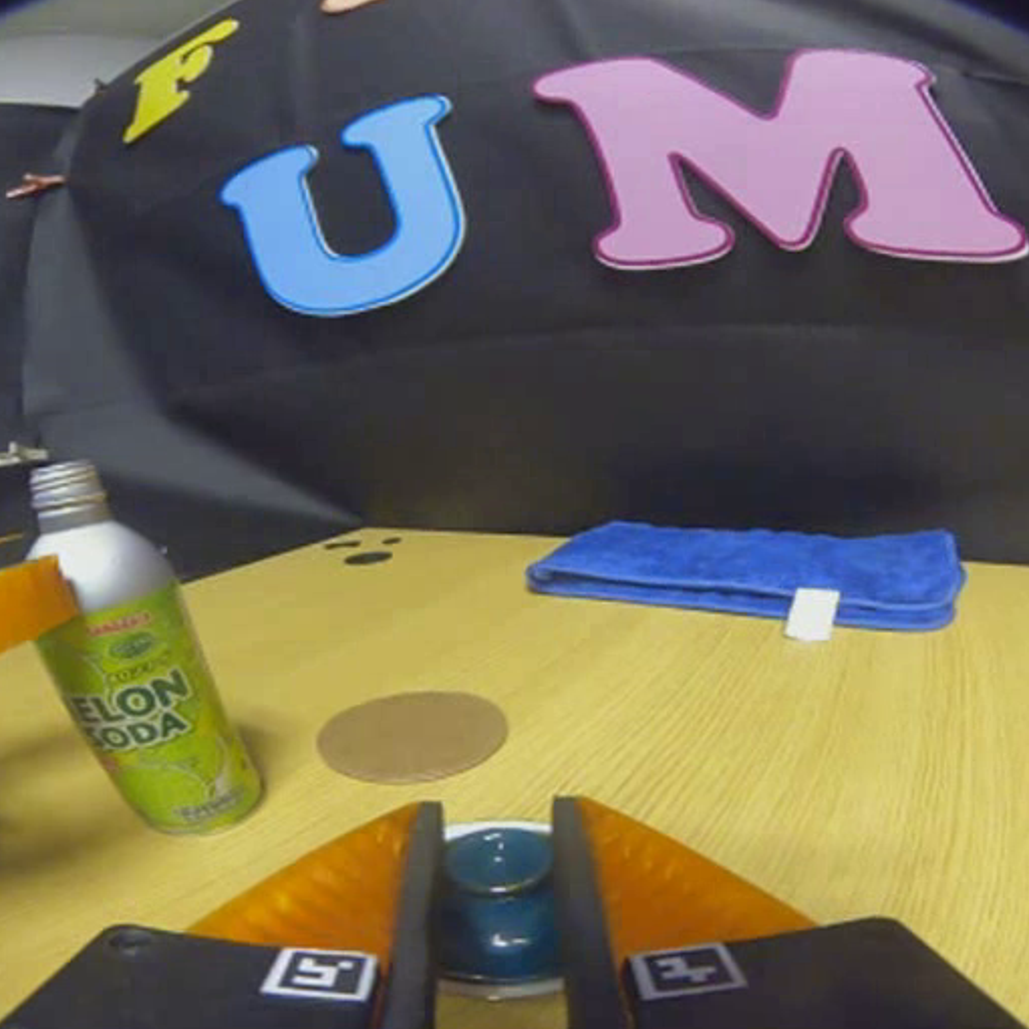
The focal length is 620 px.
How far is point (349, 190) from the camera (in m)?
0.465
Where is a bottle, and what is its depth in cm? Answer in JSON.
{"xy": [145, 679], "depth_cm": 19.2}
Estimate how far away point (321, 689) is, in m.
0.382
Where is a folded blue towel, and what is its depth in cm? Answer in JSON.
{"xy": [748, 570], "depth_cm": 43.6}
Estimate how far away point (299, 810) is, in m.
0.255
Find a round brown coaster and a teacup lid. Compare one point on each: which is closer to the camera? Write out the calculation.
Round brown coaster: pixel (411, 736), depth: about 31.4 cm
Teacup lid: pixel (496, 874), depth: about 11.6 cm
Comparison: 11.6 < 31.4
Closer to the camera: teacup lid
